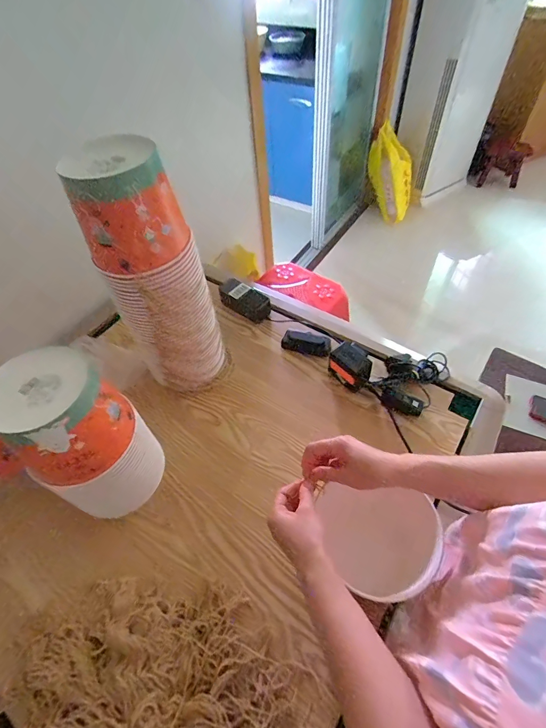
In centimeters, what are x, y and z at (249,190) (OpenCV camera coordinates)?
(-9.2, -68.8, 145.9)

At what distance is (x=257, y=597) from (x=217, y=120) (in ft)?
4.58

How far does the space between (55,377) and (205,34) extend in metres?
1.10

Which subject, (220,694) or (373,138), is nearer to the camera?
(220,694)

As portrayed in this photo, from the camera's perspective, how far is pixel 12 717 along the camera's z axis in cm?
47.3

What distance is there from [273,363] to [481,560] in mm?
520

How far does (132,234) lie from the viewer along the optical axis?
1.632 ft

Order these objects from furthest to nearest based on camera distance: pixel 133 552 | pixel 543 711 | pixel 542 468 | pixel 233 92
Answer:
pixel 233 92 → pixel 133 552 → pixel 542 468 → pixel 543 711

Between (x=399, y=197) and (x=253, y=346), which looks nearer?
(x=253, y=346)

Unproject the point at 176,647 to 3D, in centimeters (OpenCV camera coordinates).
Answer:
(-12.7, 37.4, 48.4)

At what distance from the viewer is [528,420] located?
1.05m

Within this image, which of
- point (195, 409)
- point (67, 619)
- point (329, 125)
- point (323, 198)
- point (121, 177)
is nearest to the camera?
point (121, 177)

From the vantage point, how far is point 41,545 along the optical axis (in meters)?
0.60

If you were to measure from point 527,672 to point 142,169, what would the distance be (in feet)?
2.01

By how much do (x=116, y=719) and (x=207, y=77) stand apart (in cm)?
147.2

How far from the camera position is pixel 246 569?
1.861 ft

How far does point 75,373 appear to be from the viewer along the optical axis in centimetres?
48.8

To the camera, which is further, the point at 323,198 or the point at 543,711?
the point at 323,198

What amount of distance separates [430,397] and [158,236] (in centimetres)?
56.7

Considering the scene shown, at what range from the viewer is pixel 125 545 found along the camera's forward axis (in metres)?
0.60

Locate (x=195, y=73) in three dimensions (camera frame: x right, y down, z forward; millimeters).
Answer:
(-240, -900, 1140)

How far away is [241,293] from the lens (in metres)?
0.87

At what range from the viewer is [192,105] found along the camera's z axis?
4.030 feet
